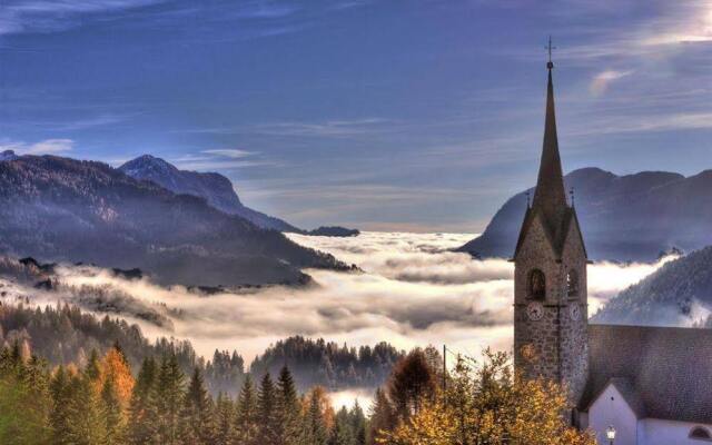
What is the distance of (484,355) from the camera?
49.8 metres

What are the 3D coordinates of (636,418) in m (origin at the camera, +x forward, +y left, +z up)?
(66.69, -16.45, -11.50)

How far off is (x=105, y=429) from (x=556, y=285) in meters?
30.7

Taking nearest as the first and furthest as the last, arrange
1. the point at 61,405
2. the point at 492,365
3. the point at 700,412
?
the point at 492,365
the point at 700,412
the point at 61,405

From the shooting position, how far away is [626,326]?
7131cm

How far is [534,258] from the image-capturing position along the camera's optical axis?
69.9 m

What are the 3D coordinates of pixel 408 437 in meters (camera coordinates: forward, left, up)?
(49.03, -2.28, -9.27)

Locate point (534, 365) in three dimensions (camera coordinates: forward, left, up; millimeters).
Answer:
(68750, -10780, -8631)

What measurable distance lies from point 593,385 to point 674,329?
5964 mm

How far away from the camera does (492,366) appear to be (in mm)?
47094

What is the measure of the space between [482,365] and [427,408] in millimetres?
3562

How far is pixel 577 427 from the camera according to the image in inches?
2697

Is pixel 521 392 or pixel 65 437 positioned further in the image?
pixel 65 437

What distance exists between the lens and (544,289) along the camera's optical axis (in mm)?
69500

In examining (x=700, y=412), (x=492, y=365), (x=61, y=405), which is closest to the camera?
(x=492, y=365)

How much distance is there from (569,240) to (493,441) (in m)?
26.2

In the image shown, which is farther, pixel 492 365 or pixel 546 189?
pixel 546 189

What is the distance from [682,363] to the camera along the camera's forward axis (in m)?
67.4

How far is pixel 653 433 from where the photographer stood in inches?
2635

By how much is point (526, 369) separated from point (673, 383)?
858 cm

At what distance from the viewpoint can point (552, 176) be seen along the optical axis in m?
71.4

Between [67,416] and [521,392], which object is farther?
[67,416]

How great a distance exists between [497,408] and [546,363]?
22800 millimetres
